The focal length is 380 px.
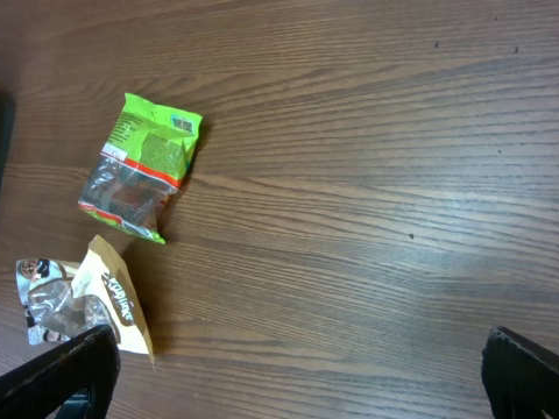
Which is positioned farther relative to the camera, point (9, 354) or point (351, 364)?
point (9, 354)

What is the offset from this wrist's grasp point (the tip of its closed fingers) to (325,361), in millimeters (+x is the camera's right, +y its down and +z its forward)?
(40, 112, 268)

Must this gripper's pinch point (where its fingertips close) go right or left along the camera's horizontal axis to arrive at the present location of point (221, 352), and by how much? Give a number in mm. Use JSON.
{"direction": "left", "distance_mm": 67}

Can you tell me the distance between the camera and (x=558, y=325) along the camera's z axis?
28.4 centimetres

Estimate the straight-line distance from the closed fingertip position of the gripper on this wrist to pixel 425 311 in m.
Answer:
0.270

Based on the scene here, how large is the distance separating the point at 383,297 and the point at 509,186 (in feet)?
0.475

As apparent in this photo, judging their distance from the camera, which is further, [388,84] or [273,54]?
[273,54]

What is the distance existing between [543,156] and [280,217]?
9.62 inches

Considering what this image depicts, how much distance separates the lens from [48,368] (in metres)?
0.073

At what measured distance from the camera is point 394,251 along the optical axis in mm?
345

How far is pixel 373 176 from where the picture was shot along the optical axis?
36.0cm

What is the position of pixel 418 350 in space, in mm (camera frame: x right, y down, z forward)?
(123, 125, 327)

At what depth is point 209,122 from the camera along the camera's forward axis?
0.451m

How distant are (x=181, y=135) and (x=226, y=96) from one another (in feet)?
0.231

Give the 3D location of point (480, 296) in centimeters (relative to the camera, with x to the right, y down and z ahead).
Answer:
(17.0, 7.3, 31.0)

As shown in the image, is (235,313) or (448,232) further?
(235,313)

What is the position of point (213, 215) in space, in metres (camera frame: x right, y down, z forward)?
(-0.074, 0.007, 0.436)

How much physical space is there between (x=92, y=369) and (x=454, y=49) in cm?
37.1

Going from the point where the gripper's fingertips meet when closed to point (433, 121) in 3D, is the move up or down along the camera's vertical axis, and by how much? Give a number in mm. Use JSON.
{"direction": "up", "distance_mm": 115}

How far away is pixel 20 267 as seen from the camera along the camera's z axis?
1.436 feet

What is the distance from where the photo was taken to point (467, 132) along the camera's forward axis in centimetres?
32.6

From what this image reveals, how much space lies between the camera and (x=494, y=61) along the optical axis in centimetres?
32.1

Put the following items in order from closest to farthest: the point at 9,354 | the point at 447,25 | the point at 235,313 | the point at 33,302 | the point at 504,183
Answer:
the point at 504,183 → the point at 447,25 → the point at 235,313 → the point at 33,302 → the point at 9,354

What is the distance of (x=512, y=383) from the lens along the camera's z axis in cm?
7.9

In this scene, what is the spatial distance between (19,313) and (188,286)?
0.309 meters

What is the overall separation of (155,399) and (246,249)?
8.36 inches

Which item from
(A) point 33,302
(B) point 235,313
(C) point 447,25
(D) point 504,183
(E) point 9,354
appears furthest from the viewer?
(E) point 9,354
